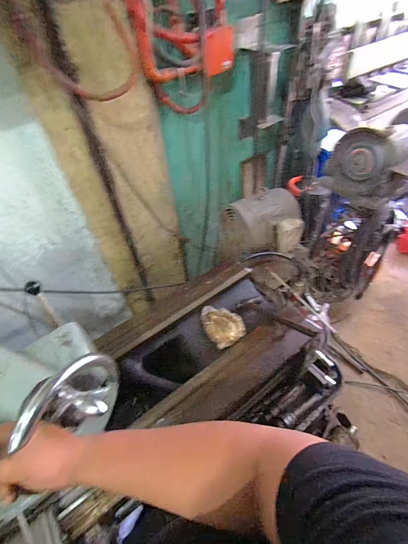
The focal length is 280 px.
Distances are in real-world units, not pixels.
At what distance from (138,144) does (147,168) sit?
0.093 metres

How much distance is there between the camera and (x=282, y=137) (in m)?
1.432

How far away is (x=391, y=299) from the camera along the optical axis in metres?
1.632

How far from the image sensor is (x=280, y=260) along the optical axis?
3.925 feet

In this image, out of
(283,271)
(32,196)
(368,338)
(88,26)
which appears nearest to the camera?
(88,26)

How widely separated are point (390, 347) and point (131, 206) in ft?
5.104

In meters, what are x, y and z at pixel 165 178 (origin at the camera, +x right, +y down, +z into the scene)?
(-0.155, -0.381, 1.151)

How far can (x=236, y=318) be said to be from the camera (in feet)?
3.047

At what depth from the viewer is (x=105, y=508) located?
56.9 centimetres

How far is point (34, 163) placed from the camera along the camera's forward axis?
0.914 metres

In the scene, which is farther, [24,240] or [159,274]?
[159,274]

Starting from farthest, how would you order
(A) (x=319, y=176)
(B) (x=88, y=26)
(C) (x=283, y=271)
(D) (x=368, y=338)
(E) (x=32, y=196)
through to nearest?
(D) (x=368, y=338) → (A) (x=319, y=176) → (C) (x=283, y=271) → (E) (x=32, y=196) → (B) (x=88, y=26)

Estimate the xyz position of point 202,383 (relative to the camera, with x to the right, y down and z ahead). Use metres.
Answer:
(-0.004, 0.286, 0.728)

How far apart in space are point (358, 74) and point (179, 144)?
5.214 feet

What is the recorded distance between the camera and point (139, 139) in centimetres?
97.4

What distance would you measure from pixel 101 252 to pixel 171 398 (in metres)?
0.741

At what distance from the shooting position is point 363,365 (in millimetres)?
1473

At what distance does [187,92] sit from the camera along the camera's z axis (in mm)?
993

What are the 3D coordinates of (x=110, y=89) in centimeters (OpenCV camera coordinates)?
(-26.9, -52.6, 81.7)

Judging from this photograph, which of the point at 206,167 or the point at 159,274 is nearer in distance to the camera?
the point at 206,167

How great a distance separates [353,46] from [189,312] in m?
2.222

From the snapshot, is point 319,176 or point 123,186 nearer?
point 123,186

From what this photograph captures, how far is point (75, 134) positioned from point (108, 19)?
306mm
